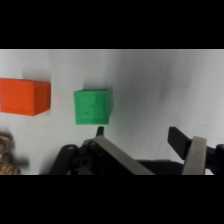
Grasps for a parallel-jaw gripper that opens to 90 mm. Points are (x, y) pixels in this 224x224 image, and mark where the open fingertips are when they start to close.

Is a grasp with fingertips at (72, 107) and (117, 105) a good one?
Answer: Yes

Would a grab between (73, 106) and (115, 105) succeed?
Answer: Yes

